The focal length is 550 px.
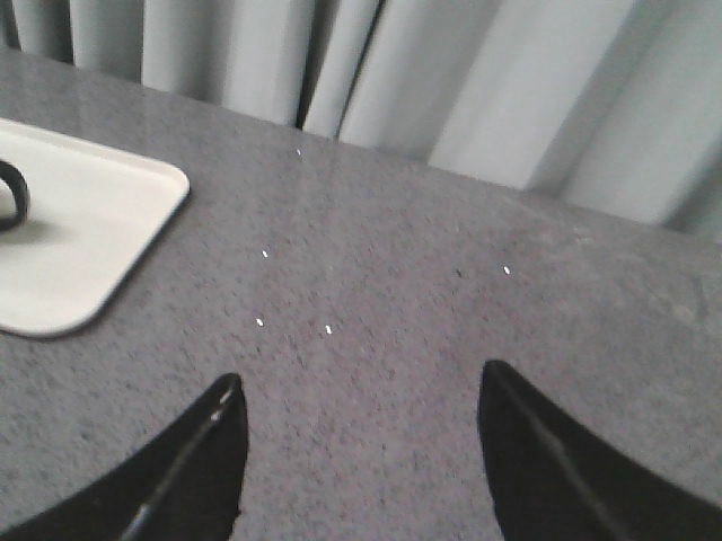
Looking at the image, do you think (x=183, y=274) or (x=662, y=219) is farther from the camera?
(x=662, y=219)

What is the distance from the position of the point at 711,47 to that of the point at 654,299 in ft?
0.855

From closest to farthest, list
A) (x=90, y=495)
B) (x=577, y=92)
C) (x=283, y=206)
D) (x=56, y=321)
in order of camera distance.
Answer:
1. (x=90, y=495)
2. (x=56, y=321)
3. (x=283, y=206)
4. (x=577, y=92)

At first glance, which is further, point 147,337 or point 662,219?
point 662,219

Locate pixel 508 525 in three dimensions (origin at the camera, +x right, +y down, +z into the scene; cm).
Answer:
(2.6, 4.6, 9.7)

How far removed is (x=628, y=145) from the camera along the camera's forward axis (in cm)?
64.6

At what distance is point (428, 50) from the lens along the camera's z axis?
601mm

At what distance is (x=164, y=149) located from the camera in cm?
56.1

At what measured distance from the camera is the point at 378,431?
0.376 metres

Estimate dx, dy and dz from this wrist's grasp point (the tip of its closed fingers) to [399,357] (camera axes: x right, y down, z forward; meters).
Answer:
(0.030, 0.045, 0.311)

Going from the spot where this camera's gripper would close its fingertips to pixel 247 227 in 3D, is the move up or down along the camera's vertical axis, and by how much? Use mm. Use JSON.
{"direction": "up", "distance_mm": 59}

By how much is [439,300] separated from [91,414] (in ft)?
0.924

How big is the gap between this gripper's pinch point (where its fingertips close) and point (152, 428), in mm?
268

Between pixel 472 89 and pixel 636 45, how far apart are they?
170mm

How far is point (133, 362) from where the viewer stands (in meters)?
0.372

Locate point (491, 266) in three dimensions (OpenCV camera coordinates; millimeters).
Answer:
(130, 9, 541)

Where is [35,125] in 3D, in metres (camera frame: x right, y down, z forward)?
(-0.311, -0.127, 0.541)

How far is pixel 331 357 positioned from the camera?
16.23 inches

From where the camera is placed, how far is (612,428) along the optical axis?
16.68 inches

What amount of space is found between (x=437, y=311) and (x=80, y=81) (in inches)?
18.48

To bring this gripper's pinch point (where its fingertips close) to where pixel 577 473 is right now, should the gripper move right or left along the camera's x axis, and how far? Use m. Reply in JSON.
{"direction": "right", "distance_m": 0.026}

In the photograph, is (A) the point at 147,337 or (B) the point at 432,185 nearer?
(A) the point at 147,337

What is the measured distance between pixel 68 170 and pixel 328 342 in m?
0.284

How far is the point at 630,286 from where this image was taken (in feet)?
1.870

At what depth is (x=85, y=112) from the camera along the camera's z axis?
0.577m

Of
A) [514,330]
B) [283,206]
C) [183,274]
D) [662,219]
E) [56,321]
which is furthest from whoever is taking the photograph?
[662,219]

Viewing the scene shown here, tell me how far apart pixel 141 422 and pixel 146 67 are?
0.462 metres
